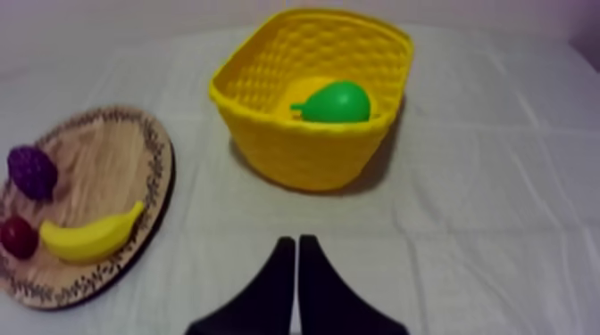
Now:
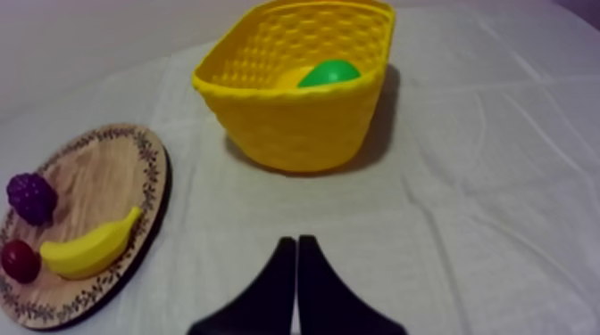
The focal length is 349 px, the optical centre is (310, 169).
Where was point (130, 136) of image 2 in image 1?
[136, 122]
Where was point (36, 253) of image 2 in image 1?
[34, 229]
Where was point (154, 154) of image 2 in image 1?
[160, 147]
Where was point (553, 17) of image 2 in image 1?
[562, 59]
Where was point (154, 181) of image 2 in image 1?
[159, 176]
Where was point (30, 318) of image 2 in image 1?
[27, 296]
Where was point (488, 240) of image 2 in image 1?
[461, 279]
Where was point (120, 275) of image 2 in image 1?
[120, 267]
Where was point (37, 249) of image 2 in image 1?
[36, 227]
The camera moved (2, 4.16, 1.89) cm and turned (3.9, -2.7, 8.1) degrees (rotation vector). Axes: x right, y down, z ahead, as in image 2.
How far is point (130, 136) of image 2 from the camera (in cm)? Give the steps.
Same point in image 1: (136, 122)
Lens distortion: too large to triangulate
Estimated depth: about 41.1 cm
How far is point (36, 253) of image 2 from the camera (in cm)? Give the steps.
Same point in image 1: (34, 229)
Lens distortion: too large to triangulate
Estimated depth: about 31.0 cm
